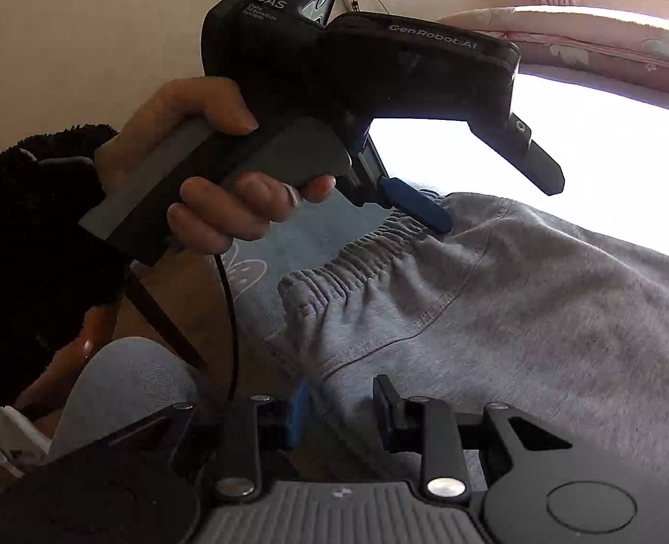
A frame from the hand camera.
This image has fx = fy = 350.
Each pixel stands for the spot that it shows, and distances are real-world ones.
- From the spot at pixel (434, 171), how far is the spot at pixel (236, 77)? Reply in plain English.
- Close to 301 mm.
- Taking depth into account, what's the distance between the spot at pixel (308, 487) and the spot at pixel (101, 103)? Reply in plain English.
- ~1650 mm
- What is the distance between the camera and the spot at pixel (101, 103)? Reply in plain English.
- About 1148 mm from the camera.
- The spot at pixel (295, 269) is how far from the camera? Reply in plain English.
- About 329 mm.
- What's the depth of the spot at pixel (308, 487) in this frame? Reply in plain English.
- 55 mm.
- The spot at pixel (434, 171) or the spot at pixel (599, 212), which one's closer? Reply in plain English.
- That would be the spot at pixel (599, 212).
